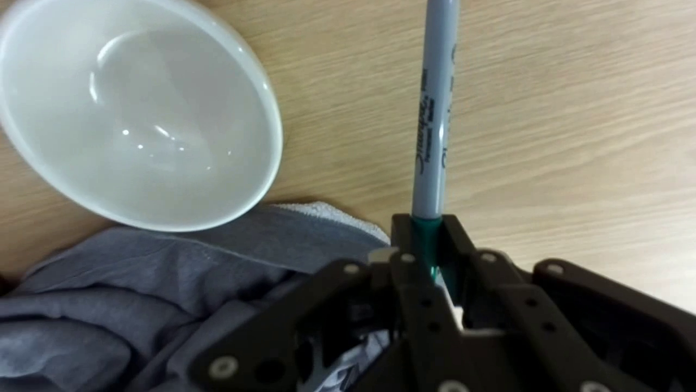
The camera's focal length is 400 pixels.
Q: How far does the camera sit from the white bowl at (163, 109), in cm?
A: Its depth is about 23.0 cm.
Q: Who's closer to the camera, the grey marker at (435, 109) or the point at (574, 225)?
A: I'd say the grey marker at (435, 109).
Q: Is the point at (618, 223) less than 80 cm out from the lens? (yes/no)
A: yes
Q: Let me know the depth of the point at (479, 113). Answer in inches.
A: 9.9 in from the camera.
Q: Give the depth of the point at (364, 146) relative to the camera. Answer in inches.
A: Maybe 10.4 in.
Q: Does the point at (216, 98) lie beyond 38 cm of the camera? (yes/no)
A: no
